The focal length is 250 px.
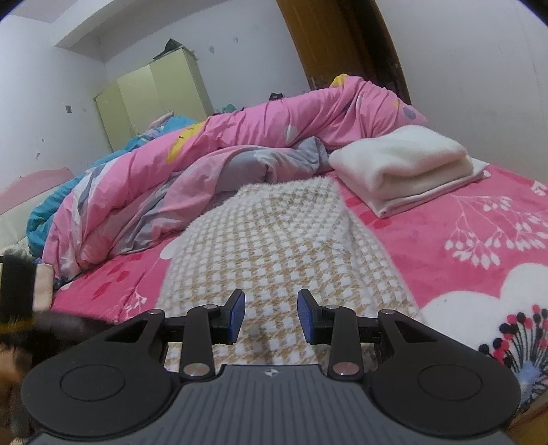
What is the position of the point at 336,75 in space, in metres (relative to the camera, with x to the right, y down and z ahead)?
(0.649, -1.557, 2.093)

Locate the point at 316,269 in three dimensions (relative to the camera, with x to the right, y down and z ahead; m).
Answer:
(0.036, 0.028, 0.194)

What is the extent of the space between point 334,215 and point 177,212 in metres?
0.47

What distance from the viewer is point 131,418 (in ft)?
0.11

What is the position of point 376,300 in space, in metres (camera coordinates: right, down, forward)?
(0.080, 0.050, 0.177)

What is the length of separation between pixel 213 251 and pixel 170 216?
1.403 ft

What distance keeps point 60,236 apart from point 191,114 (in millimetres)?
1873

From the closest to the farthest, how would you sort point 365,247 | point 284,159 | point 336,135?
1. point 365,247
2. point 284,159
3. point 336,135

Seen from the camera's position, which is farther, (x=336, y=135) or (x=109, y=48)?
(x=109, y=48)

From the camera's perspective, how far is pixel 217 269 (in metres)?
0.22

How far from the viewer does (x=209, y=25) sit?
2.03 m

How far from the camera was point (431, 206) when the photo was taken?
1.119ft

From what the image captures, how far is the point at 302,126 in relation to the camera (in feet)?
2.20

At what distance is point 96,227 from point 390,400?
2.538 ft

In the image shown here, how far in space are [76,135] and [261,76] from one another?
6.290 ft

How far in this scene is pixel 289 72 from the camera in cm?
227.8

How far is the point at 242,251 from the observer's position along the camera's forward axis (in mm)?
235

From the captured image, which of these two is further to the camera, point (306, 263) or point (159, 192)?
point (159, 192)

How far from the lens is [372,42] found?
6.218ft

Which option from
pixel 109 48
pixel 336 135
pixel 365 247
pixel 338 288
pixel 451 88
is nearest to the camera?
pixel 338 288

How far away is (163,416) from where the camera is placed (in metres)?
0.04

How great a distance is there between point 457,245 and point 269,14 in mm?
2976
